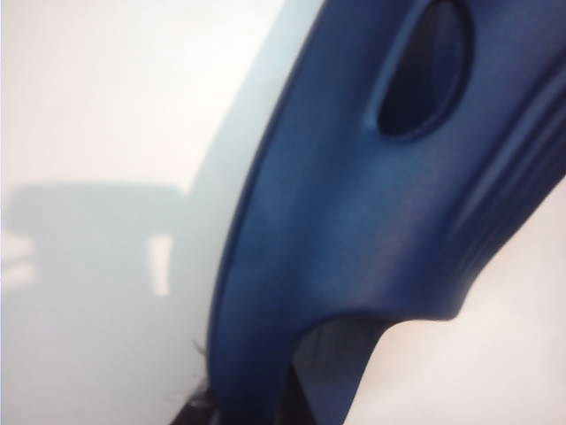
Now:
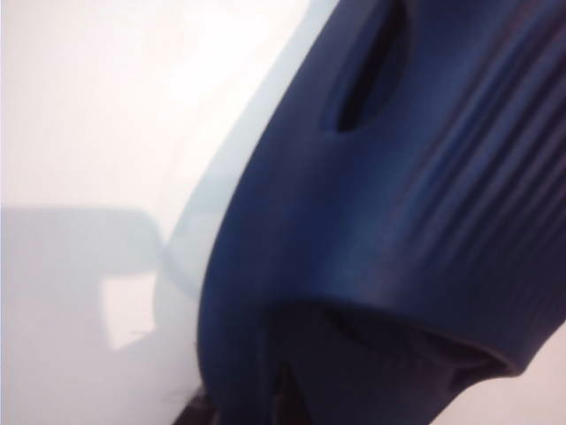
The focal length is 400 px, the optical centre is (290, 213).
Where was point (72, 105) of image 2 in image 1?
[145, 24]
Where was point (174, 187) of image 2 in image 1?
[193, 110]
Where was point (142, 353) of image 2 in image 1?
[121, 223]
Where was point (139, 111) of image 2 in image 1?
[190, 45]
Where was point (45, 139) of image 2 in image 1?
[117, 41]
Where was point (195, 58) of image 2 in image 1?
[247, 21]
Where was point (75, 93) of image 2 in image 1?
[151, 16]
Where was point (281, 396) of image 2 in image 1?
on the gripper
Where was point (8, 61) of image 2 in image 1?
out of view
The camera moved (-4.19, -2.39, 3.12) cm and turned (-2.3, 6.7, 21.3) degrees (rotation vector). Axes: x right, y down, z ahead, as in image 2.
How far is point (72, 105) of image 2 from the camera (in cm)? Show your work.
Same point in image 1: (145, 24)
Lens distortion: small
Without the rotation = (145, 24) rotated by (2.3, -6.7, -21.3) degrees = (19, 72)
Parallax in x = 19 - 72 = -53 px
Pixels from centre = 19 - 290 = -271 px
Depth = (focal length * move right - pixels from centre * move ahead) / parallax = (400 * (-4.19) - (-271) * 3.12) / (-53) = (-1676 - (-845.52)) / (-53) = -830.48 / (-53) = 15.7 cm
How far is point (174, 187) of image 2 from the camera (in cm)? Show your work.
Same point in image 1: (193, 110)
Lens distortion: small
Without the rotation = (193, 110) rotated by (2.3, -6.7, -21.3) degrees = (106, 142)
Parallax in x = 106 - 174 = -68 px
Pixels from centre = 106 - 290 = -184 px
Depth = (focal length * move right - pixels from centre * move ahead) / parallax = (400 * (-4.19) - (-184) * 3.12) / (-68) = (-1676 - (-574.08)) / (-68) = -1101.92 / (-68) = 16.2 cm
